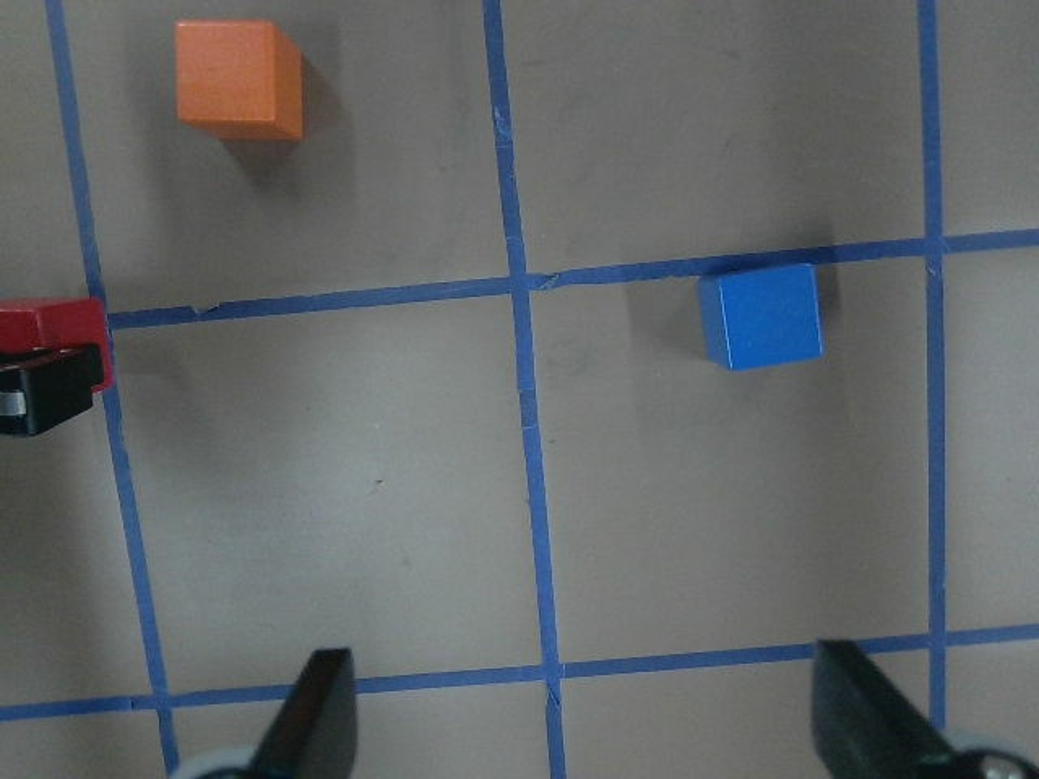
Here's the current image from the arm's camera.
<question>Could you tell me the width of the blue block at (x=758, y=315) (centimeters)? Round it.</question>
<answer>6 cm</answer>
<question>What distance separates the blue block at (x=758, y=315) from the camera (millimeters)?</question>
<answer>388 mm</answer>
